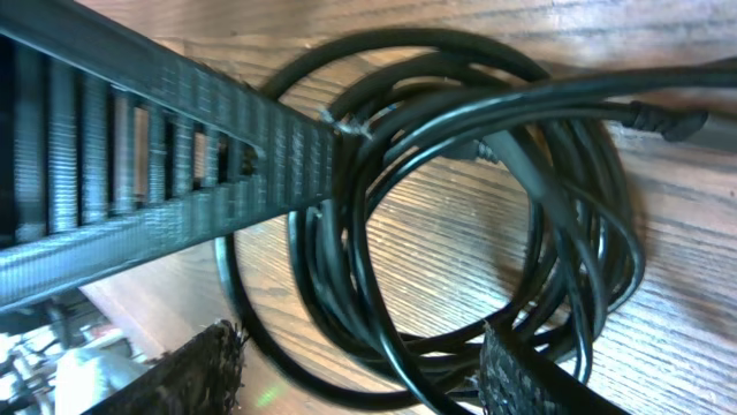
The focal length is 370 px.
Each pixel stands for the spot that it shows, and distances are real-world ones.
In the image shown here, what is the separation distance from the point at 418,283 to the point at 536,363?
0.384 feet

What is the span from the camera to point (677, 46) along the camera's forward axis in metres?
0.106

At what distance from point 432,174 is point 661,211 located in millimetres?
82

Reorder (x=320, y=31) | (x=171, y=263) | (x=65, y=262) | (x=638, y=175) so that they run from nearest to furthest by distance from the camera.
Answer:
(x=65, y=262), (x=638, y=175), (x=320, y=31), (x=171, y=263)

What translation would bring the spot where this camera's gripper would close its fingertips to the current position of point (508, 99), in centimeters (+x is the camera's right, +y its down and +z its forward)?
(3.9, -6.3, 0.5)

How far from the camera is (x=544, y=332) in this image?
0.145 meters

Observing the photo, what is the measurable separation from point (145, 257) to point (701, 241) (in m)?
0.152

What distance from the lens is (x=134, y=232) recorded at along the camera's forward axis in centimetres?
6.6

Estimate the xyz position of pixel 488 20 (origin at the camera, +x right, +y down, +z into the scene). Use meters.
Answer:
(0.045, -0.067, 0.134)

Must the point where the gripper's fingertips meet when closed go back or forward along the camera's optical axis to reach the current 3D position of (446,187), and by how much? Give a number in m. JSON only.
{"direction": "forward", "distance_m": 0.069}

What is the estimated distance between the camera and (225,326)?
8.6 centimetres

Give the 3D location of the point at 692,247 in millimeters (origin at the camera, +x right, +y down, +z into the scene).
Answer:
(103, 13, 117)

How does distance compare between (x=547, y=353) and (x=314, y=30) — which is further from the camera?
(x=314, y=30)

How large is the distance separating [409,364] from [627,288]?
0.270 feet

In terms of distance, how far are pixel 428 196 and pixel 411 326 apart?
2.96 inches

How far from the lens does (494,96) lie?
0.100 m

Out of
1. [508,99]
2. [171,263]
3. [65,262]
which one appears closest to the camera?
[65,262]

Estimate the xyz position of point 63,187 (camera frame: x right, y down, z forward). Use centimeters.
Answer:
(-5.1, -0.3, 6.3)

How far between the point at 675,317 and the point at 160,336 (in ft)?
1.694

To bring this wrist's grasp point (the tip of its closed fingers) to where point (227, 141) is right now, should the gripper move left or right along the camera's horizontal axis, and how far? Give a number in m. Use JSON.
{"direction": "left", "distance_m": 0.027}

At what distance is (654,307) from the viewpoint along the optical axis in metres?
0.127

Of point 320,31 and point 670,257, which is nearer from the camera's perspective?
point 670,257

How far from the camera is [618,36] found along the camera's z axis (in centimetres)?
11.3

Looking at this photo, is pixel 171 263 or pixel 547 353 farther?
pixel 171 263

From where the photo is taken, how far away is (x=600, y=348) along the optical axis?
0.142 metres

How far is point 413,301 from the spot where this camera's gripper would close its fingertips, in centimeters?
10.3

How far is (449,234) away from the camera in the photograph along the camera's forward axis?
0.170 metres
